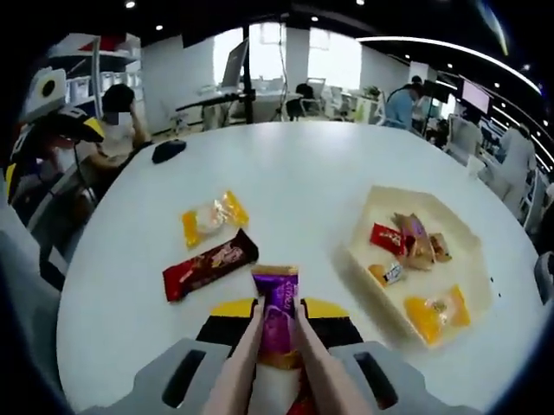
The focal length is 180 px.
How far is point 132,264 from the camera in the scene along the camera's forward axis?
0.492 feet

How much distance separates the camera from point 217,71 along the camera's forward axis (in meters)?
2.975

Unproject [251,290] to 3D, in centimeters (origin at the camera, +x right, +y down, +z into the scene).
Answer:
(-2.4, 6.5, 14.4)

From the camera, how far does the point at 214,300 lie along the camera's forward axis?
0.439ft

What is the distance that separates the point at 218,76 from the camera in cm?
305.8

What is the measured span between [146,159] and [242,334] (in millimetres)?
496

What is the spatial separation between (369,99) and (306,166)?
3722 millimetres

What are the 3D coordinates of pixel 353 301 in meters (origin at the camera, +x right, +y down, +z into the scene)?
(0.062, 0.075, 0.134)

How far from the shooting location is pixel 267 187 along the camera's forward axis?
0.259 m

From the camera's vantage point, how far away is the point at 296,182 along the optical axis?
0.268 meters

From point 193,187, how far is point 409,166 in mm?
457

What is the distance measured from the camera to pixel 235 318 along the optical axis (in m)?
0.077

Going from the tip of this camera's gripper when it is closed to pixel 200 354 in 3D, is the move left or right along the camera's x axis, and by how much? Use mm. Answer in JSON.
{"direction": "left", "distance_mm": 41}

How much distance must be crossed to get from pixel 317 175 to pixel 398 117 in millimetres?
2034

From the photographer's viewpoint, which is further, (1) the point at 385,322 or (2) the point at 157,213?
(2) the point at 157,213

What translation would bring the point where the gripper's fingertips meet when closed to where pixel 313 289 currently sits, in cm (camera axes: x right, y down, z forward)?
(1.7, 0.9, 1.7)

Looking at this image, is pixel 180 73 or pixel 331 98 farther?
pixel 331 98

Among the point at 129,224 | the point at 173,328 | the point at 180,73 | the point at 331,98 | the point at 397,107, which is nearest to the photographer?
the point at 173,328

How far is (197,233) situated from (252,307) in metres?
0.119

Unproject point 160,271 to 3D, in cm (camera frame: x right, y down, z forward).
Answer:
(-12.0, 5.9, 14.9)

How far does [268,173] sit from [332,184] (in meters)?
0.103

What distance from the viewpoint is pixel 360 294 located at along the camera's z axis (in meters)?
0.138

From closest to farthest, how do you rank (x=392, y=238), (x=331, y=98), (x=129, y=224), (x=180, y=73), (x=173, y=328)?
1. (x=173, y=328)
2. (x=392, y=238)
3. (x=129, y=224)
4. (x=180, y=73)
5. (x=331, y=98)

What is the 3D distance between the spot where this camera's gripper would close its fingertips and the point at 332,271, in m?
0.048

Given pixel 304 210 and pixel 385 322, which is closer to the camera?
pixel 385 322

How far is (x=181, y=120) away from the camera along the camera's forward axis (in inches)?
129.40

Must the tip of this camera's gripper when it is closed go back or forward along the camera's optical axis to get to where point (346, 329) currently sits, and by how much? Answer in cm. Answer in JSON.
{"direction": "back", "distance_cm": 6.2}
